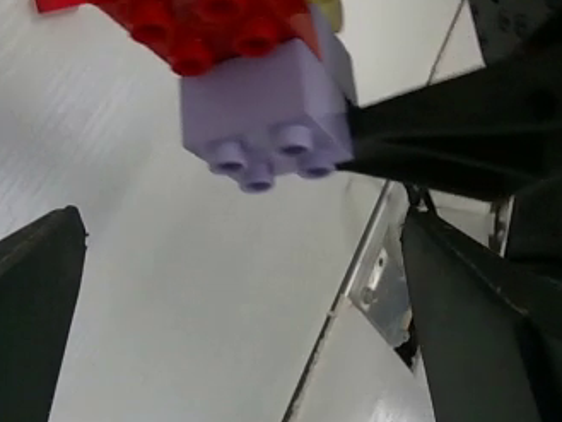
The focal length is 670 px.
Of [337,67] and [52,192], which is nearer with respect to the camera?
[337,67]

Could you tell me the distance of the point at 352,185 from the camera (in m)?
0.503

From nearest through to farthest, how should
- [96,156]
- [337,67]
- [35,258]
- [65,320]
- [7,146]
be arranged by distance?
[35,258], [65,320], [337,67], [7,146], [96,156]

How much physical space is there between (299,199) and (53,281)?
1.077 ft

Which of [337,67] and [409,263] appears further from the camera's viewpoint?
[337,67]

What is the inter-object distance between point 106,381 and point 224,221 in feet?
0.366

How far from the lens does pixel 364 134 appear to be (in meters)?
0.171

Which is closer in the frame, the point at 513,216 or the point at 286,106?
the point at 286,106

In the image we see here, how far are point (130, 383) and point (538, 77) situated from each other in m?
0.273

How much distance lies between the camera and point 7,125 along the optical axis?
29.1cm

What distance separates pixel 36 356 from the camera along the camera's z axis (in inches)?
4.86

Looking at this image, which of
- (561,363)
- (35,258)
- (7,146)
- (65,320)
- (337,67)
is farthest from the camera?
(7,146)

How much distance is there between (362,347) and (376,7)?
263mm

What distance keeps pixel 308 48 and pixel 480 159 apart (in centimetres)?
6.1

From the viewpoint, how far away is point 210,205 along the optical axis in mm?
390

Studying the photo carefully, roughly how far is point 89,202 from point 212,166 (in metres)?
0.189

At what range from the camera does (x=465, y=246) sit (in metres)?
0.118

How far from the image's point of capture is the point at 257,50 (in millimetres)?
144

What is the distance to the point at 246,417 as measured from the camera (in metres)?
0.425

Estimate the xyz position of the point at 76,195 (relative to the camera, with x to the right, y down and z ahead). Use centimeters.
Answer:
(-9.8, -0.8, 32.0)

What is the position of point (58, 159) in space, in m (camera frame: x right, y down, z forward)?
(-0.105, -0.024, 0.312)

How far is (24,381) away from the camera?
0.118 metres

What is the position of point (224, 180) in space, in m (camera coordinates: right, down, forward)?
(-0.034, -0.019, 0.397)
